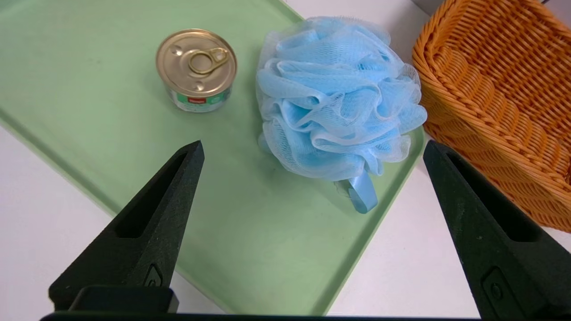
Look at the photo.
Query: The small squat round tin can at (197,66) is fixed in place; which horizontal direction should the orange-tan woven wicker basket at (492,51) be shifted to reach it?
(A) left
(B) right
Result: A
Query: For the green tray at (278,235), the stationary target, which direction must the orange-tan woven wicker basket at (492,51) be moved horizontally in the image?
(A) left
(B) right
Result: A
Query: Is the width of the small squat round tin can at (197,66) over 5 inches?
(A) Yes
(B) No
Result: B
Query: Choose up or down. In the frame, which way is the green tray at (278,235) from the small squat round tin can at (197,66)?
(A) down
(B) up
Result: A
